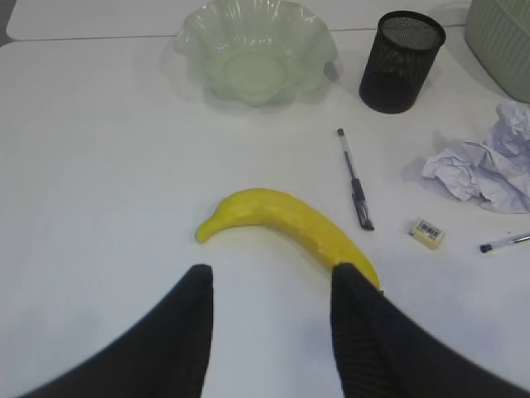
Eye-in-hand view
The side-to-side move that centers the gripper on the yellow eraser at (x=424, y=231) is 0.168 meters right.
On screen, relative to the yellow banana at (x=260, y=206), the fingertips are lower.
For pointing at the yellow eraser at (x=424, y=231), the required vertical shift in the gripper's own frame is down.
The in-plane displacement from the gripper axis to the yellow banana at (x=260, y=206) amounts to 0.009 meters left and 0.101 meters down.
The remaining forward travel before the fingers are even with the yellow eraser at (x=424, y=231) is 0.297 meters.
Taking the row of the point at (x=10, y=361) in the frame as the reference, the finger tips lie above it.
